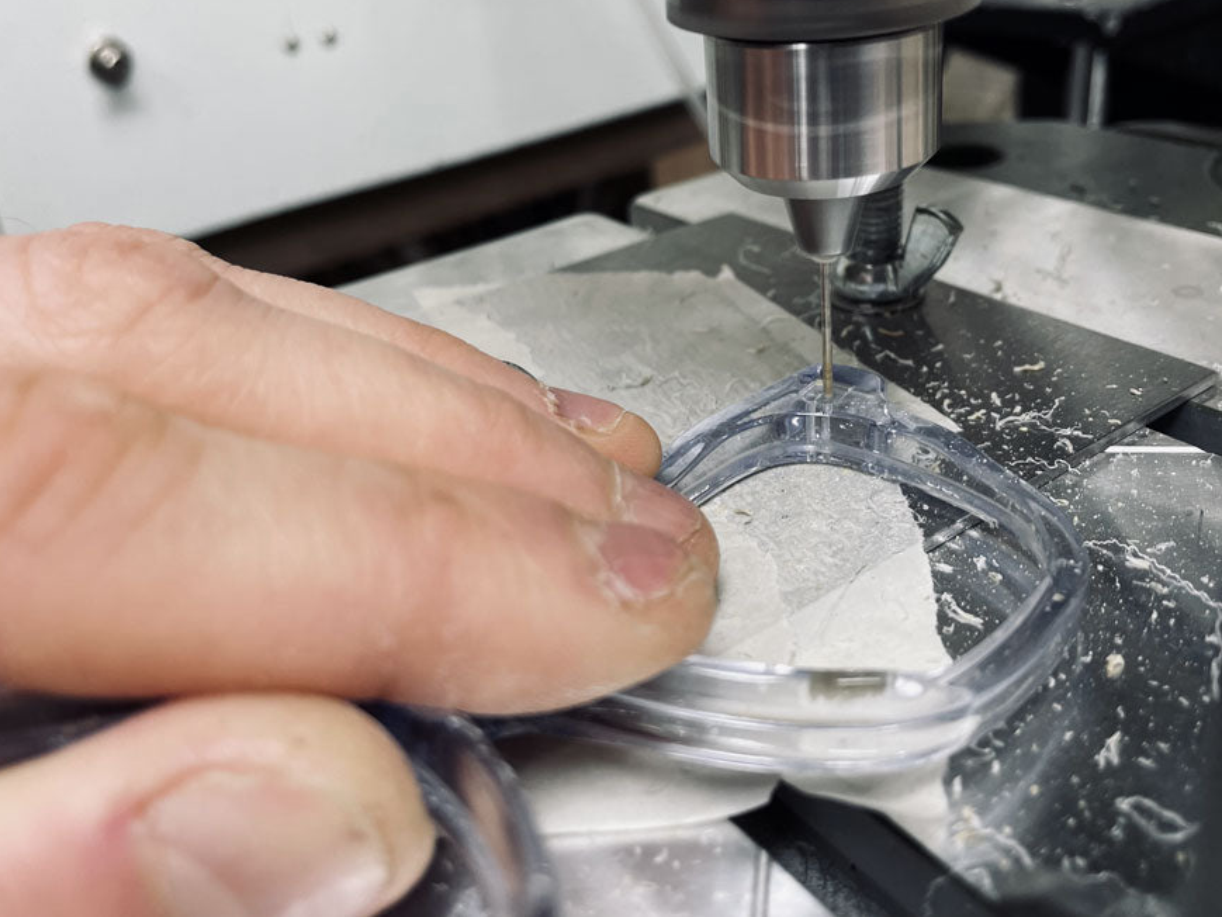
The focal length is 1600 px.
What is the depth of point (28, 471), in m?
0.151
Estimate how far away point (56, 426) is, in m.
0.154
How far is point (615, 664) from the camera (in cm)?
16.2
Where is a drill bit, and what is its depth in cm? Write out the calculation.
Pixel: (827, 328)
Opposite edges: (826, 260), (828, 398)
Size in the image = √((828 - 826)² + (398 - 260)²) = 138 px
Real size ≈ 1.8 cm
Depth = focal length × real size / size in the image = 1600 × 1.8 / 138 = 20.9 cm
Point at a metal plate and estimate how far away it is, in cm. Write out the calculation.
Pixel: (954, 352)
Opposite edges: (584, 260), (1149, 421)
Size in the image = √((1149 - 584)² + (421 - 260)²) = 587 px
Real size ≈ 8.8 cm
Depth = focal length × real size / size in the image = 1600 × 8.8 / 587 = 24.0 cm
